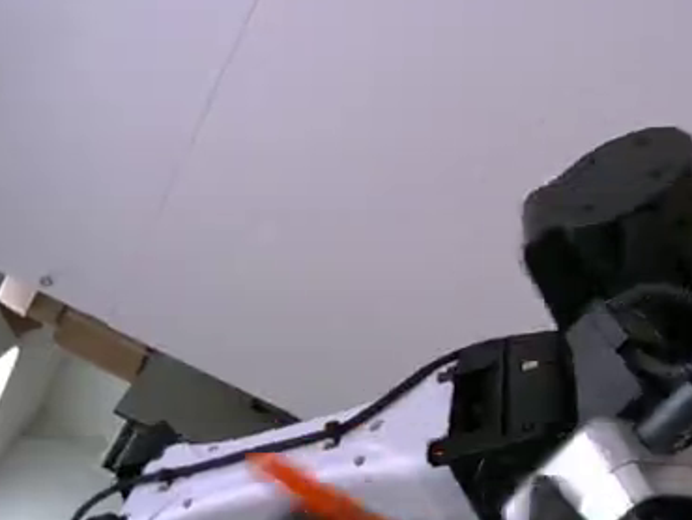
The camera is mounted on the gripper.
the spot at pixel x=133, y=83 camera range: 84.3cm
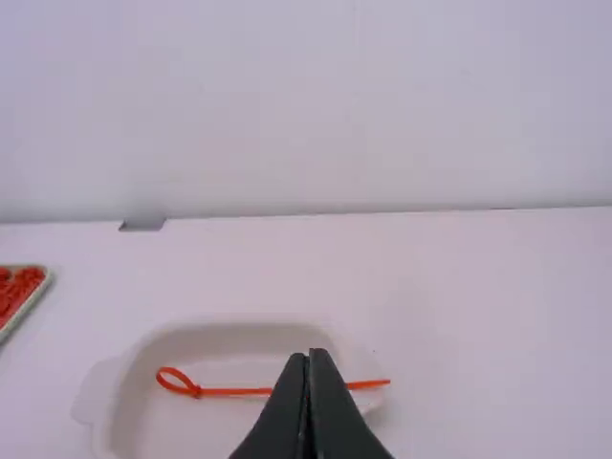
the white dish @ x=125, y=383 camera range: 30.9cm
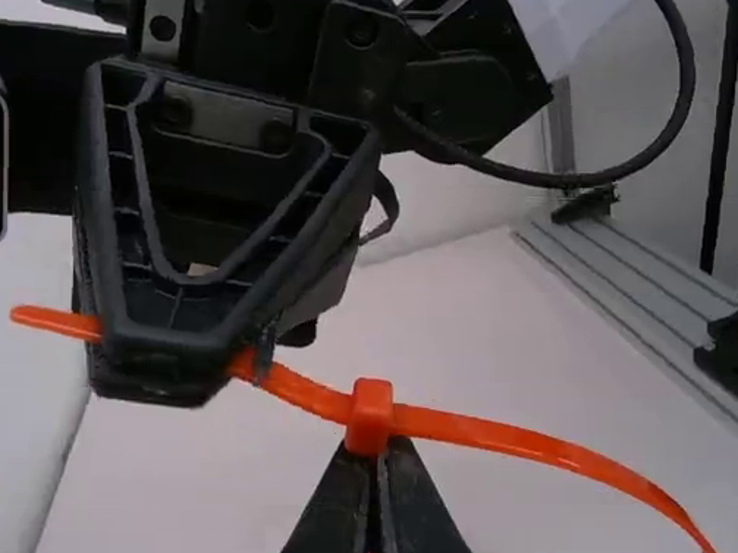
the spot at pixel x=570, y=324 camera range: 70.1cm
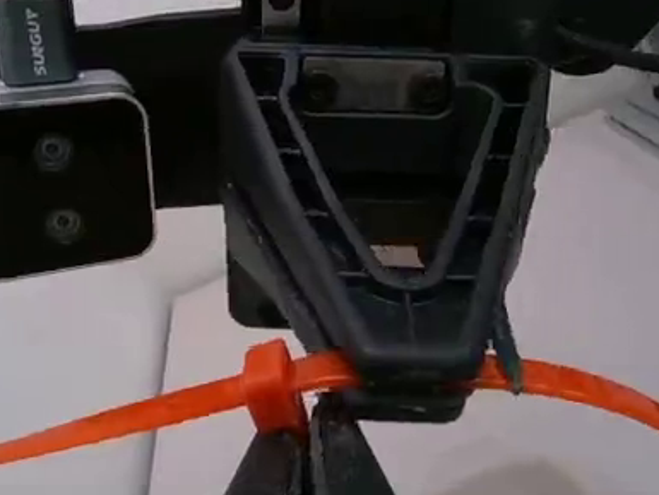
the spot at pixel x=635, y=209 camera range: 75.1cm
